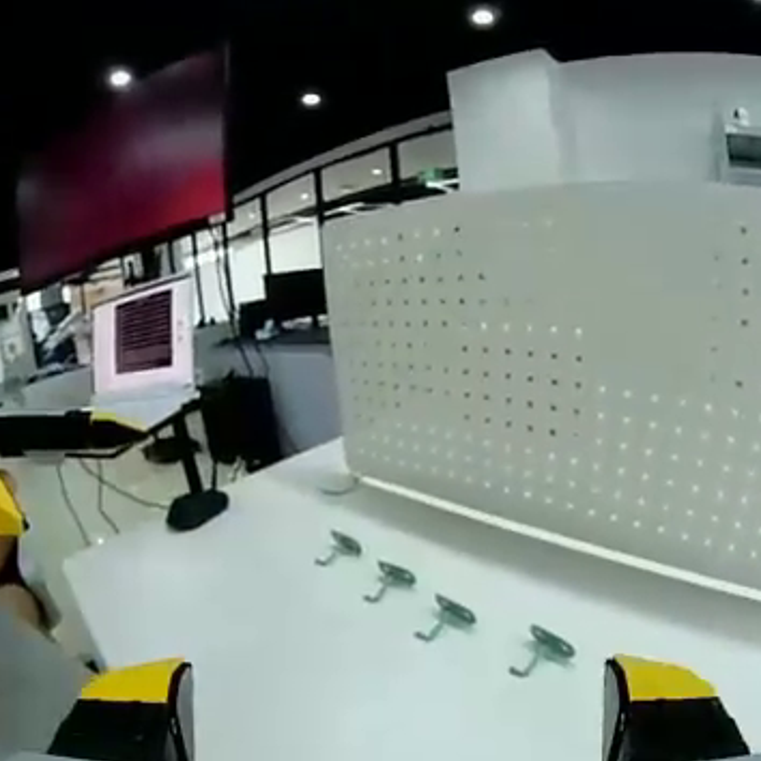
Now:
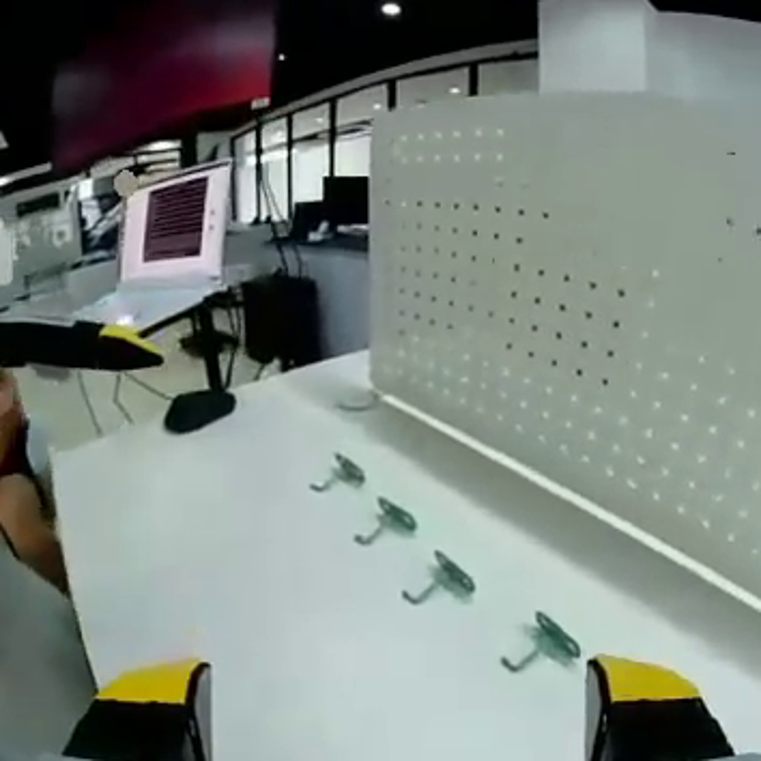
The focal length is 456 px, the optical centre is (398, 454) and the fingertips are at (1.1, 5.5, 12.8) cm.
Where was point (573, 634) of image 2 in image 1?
[566, 638]
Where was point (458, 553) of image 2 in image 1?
[457, 594]
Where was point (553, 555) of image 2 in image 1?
[546, 586]
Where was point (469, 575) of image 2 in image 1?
[469, 609]
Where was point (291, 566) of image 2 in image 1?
[312, 629]
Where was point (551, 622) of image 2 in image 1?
[545, 632]
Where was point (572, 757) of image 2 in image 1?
[588, 753]
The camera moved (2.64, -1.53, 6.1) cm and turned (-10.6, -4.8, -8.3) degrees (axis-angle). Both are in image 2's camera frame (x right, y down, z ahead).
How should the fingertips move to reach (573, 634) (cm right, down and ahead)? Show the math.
Match in image 1: (566, 638)
Lens distortion: too large to triangulate
Estimated depth ≈ 28.8 cm
Right of the camera ≈ 12.4 cm
Down from the camera ≈ 12.7 cm
Offset = (right, down, depth) − fingertips = (12.4, 12.7, 28.8) − (1.1, 5.5, 12.8) = (11.3, 7.2, 16.0) cm
If I closed now, would that point be between the fingertips? no
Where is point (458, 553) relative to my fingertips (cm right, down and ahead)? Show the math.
Match in image 1: (457, 594)
Lens distortion: too large to triangulate
Estimated depth ≈ 36.1 cm
Right of the camera ≈ 4.9 cm
Down from the camera ≈ 8.0 cm
Offset = (right, down, depth) − fingertips = (4.9, 8.0, 36.1) − (1.1, 5.5, 12.8) = (3.8, 2.5, 23.3) cm
If I closed now, would that point be between the fingertips? no
